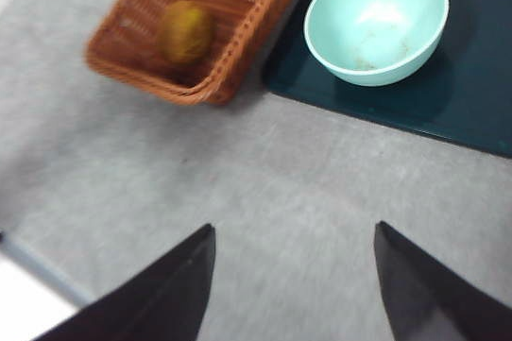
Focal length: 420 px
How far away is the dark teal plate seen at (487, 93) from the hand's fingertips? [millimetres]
287 millimeters
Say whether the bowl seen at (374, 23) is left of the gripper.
no
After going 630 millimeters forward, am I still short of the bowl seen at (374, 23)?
no
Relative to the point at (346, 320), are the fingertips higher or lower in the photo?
higher
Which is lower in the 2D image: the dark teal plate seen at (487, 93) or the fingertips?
the fingertips
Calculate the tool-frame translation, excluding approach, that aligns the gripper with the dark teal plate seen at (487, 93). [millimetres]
161 millimeters right; 24 millimeters down
